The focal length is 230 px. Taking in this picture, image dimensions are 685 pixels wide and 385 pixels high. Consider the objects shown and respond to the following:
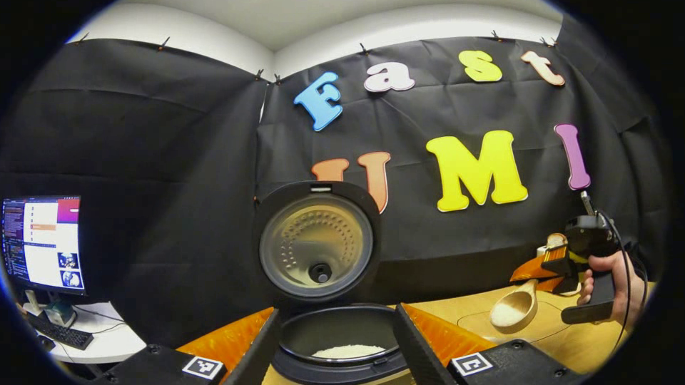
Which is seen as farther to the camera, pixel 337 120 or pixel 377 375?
pixel 337 120

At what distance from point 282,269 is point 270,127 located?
0.926m

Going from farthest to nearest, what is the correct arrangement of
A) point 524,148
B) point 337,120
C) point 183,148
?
point 337,120 > point 183,148 > point 524,148

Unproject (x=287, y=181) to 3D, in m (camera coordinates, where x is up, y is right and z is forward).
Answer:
(0.056, -0.236, 0.947)

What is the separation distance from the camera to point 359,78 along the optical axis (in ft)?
3.127

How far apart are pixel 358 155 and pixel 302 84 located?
594 millimetres

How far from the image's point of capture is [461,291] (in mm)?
643

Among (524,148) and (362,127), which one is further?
(362,127)

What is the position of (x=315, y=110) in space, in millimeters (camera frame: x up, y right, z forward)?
(444, -125, 1008)

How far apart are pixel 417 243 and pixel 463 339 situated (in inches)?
26.89

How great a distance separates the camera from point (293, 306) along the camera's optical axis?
337 mm

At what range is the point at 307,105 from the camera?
3.380ft

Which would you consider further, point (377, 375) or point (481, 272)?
point (481, 272)

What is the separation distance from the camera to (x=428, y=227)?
0.719 meters

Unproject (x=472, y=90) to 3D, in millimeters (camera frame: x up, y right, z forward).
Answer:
(482, 519, 718)

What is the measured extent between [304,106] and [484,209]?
37.05 inches

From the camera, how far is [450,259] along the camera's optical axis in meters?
0.664

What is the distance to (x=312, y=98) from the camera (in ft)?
3.362

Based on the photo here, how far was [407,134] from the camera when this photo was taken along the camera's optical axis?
81.7 cm

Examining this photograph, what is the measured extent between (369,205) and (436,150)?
516 mm

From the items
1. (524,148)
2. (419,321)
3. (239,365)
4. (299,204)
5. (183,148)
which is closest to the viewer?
(239,365)

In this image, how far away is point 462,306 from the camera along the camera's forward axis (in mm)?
548

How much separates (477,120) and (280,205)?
30.77 inches
